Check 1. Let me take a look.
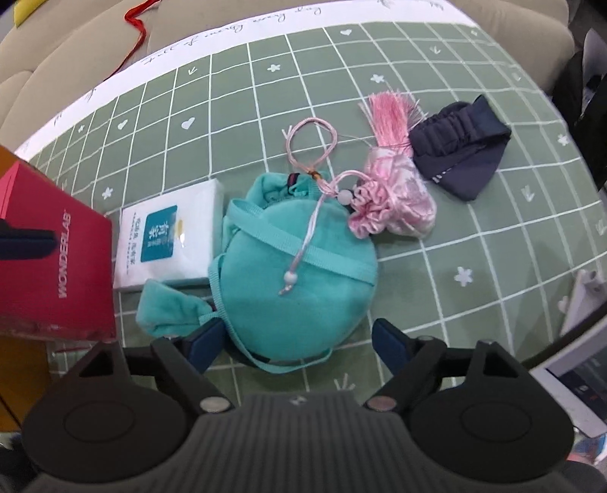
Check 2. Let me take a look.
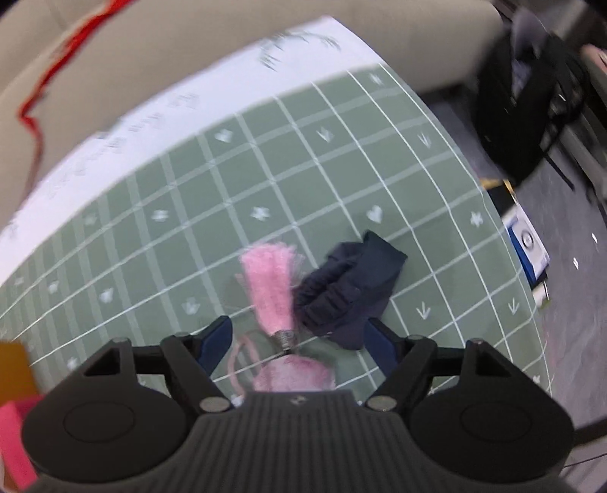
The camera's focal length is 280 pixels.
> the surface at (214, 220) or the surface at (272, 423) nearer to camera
The surface at (272, 423)
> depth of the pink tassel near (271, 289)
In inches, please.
About 9.4 inches
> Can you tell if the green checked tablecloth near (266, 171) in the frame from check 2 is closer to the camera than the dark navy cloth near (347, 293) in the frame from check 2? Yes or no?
No
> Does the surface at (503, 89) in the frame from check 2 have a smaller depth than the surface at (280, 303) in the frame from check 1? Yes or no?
No
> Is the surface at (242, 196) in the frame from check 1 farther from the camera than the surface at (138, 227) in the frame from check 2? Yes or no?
No
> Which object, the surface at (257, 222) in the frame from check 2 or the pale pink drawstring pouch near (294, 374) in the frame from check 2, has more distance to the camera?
The surface at (257, 222) in the frame from check 2
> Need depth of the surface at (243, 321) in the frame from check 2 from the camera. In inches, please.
About 9.4 inches
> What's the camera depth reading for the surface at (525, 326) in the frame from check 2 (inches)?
About 8.7 inches
